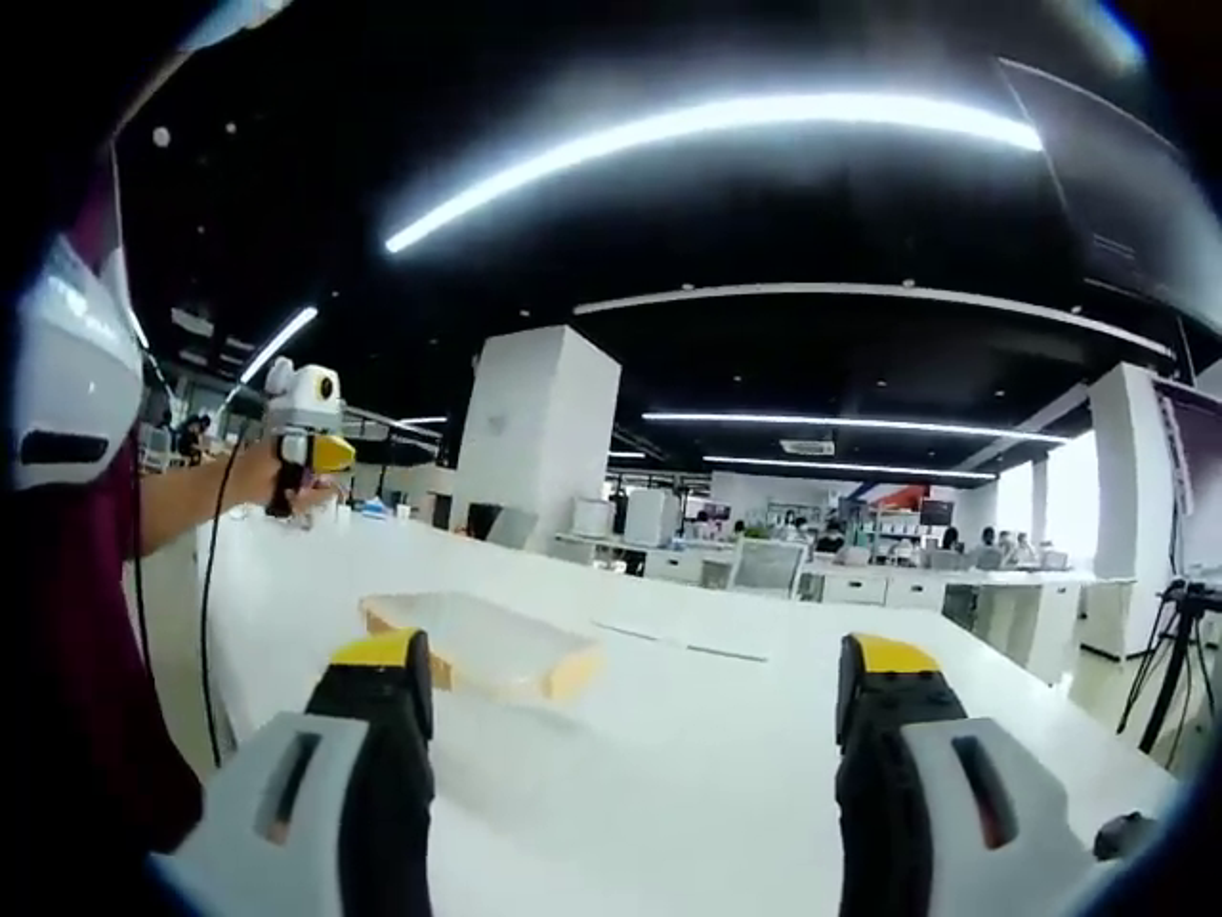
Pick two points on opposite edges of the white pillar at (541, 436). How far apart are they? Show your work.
True size ≈ 145.2 cm
Edges: (467, 422), (607, 450)
Size in the image = √((607 - 467)² + (450 - 422)²) = 143 px
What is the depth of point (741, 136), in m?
1.570
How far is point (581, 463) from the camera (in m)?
3.772
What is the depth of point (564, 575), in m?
1.143
